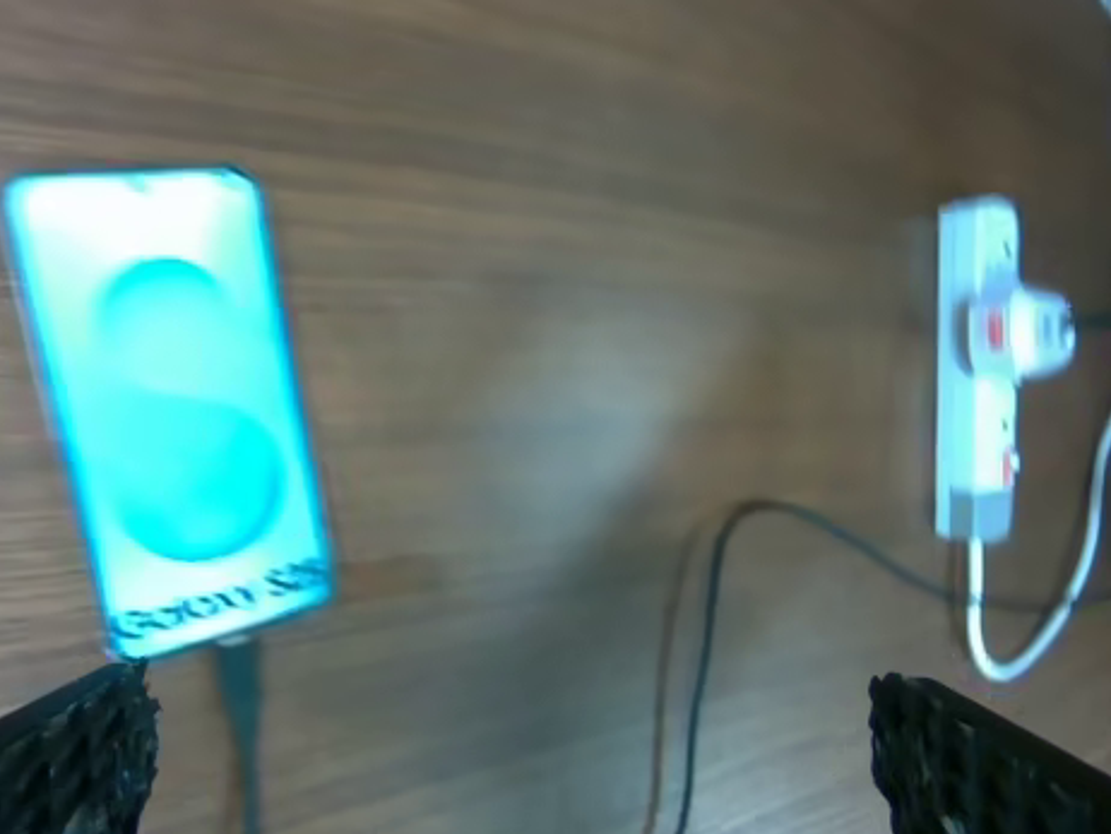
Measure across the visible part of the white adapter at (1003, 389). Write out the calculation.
Physical span ≈ 20.5 cm
Edges: (1000, 539), (1008, 203)
Span in the image = sqrt((1008 - 1000)^2 + (539 - 203)^2) = 336 px
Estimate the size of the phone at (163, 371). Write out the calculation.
Physical span ≈ 14.4 cm
Edges: (125, 171), (215, 638)
Span in the image = sqrt((215 - 125)^2 + (638 - 171)^2) = 476 px
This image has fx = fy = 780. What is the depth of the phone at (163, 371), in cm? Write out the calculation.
Depth = focal length * physical span / span in the image = 780 * 14.4 / 476 = 23.6 cm
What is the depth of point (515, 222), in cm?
30.9
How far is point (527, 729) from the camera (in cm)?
32.0
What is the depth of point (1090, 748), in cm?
61.5
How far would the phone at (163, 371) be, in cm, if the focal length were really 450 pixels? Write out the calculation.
Depth = focal length * physical span / span in the image = 450 * 14.4 / 476 = 13.6 cm
